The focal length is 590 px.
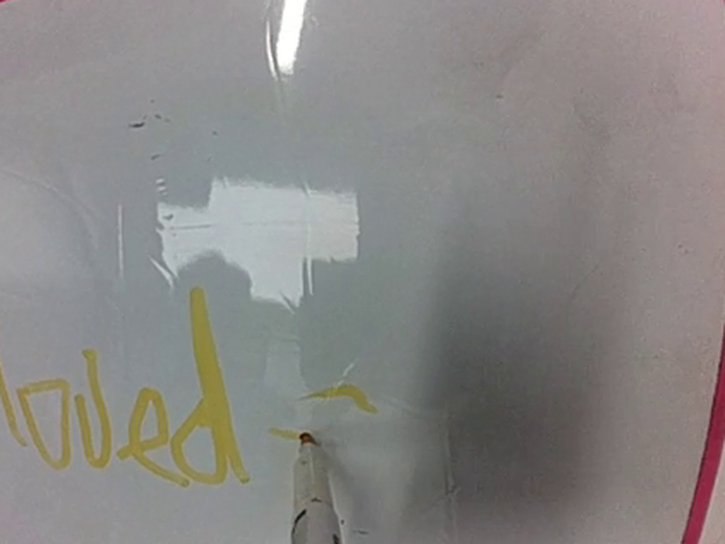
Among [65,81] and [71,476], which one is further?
[71,476]

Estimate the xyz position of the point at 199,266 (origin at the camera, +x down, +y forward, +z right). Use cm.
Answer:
(-0.2, 14.8, -4.2)

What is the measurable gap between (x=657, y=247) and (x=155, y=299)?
13.7cm

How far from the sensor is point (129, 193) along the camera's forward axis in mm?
142

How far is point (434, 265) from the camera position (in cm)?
14.9

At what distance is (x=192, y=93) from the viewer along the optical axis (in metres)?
0.136

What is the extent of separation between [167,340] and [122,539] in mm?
78

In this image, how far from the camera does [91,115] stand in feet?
0.448

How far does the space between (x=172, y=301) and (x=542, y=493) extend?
0.124 metres

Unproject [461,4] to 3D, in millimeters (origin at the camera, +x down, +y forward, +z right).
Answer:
(-64, 131, 24)

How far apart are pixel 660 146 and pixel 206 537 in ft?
0.582

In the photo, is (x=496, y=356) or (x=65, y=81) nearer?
(x=65, y=81)

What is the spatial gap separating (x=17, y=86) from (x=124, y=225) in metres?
0.049

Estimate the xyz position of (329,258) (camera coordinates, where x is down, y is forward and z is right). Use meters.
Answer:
(-0.003, 0.148, -0.008)

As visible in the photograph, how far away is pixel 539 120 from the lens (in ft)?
0.457

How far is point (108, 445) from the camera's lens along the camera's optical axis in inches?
6.39

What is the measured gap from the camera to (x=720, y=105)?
137 mm

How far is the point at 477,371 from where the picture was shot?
0.516ft

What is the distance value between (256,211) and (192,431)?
0.067m

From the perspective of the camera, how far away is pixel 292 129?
5.48 inches

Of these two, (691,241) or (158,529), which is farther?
(158,529)
